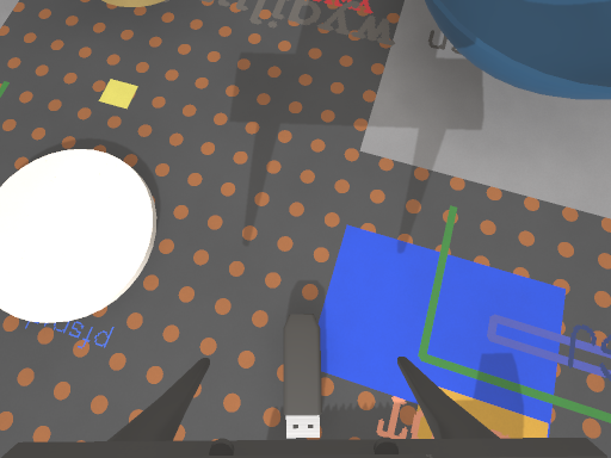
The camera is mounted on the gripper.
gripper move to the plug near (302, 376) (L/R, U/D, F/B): 1 millimeter left, 13 millimeters down and 11 millimeters forward
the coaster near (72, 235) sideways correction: 115 millimeters left
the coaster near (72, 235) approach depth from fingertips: 42 millimeters
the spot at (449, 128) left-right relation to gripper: Right
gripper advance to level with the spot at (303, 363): 13 millimeters
